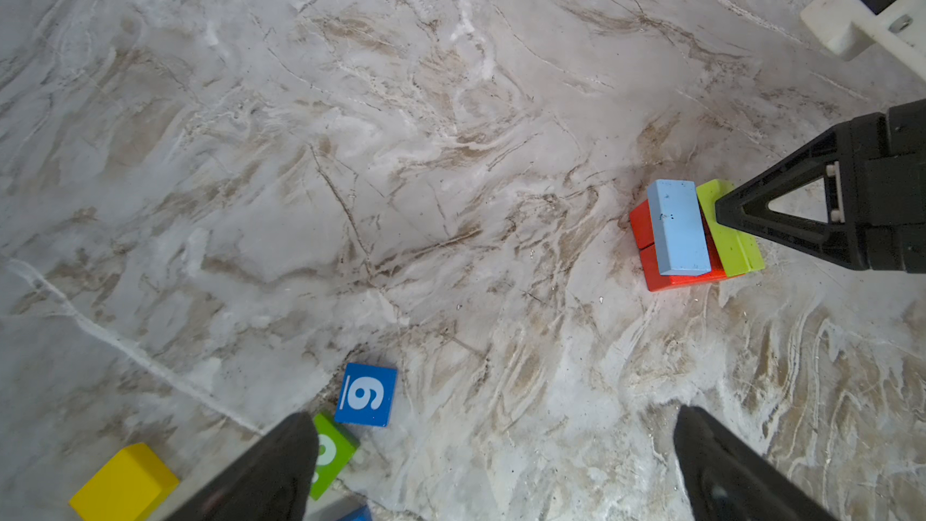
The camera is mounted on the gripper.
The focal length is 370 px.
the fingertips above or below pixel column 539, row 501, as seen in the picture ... above
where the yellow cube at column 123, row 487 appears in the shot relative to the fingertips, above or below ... below
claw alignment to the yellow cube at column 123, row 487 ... left by 7.5 inches / down by 4.2 inches
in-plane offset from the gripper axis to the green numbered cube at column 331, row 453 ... left by 3.6 inches / down by 4.3 inches
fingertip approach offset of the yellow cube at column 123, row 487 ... 2.1 inches
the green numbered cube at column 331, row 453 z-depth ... 8.0 inches
